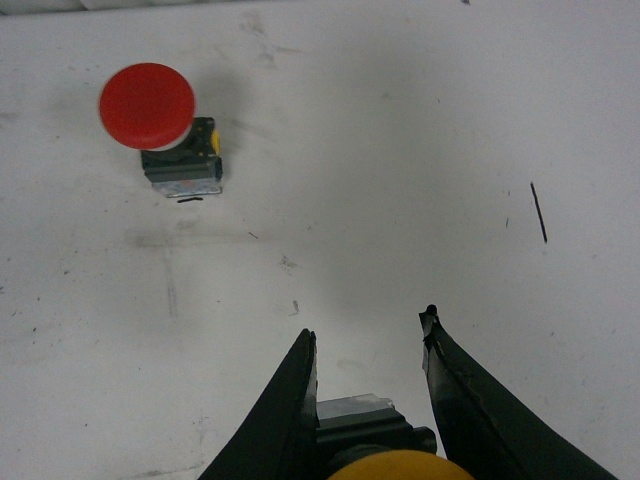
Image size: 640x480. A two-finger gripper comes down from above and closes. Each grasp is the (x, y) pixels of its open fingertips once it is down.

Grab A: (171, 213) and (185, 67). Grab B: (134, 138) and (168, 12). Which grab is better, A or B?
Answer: A

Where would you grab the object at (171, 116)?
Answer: [[111, 170], [222, 106]]

